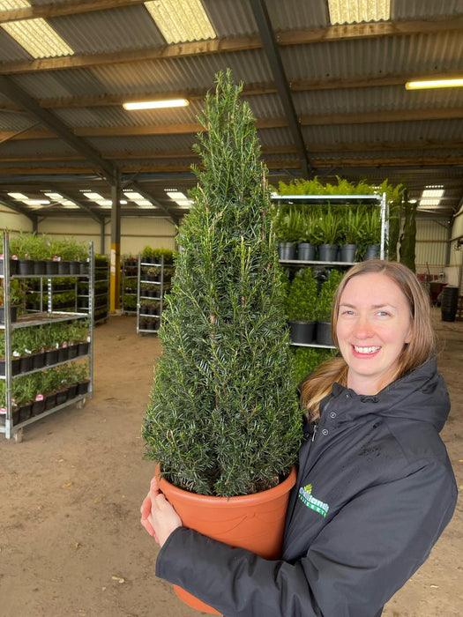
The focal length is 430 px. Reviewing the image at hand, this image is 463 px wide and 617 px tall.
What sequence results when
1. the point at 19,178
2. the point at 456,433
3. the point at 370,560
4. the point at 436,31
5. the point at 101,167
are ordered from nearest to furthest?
the point at 370,560
the point at 456,433
the point at 436,31
the point at 101,167
the point at 19,178

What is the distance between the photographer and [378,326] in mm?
994

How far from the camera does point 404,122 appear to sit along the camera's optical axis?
880 centimetres

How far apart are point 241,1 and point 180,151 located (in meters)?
5.26

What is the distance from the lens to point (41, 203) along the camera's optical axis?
67.9 ft

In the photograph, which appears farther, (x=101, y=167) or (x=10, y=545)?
(x=101, y=167)

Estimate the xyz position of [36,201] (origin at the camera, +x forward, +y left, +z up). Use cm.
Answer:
(2036, 921, 506)

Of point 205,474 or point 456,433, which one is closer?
point 205,474

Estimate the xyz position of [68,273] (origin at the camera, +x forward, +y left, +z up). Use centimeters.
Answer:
(502, 190, 41)

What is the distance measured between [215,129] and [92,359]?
4.63 m

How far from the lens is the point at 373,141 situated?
380 inches

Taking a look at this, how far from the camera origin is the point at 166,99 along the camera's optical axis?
809 centimetres

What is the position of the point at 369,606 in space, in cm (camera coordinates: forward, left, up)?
(76, -24, -52)

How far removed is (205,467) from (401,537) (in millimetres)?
426

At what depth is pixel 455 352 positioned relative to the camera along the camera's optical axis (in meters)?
9.05

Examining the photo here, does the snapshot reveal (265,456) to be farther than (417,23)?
No

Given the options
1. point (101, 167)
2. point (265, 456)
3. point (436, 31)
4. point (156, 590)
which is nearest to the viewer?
point (265, 456)

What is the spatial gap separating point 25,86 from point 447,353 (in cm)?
1008

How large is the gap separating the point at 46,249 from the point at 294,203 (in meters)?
2.77

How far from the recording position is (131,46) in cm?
695

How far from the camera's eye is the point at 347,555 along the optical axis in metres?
0.76

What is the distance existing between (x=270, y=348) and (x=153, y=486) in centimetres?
43

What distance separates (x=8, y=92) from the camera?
8.16 m
